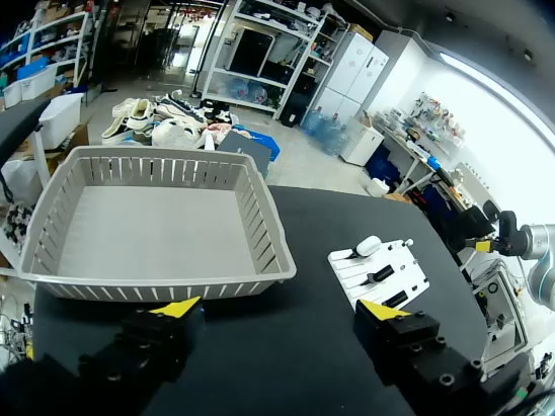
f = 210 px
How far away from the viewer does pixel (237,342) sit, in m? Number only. 0.221
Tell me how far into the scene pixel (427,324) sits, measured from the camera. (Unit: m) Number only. 0.058
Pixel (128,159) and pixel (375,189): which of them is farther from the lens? pixel (375,189)
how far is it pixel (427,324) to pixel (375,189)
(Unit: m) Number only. 2.716
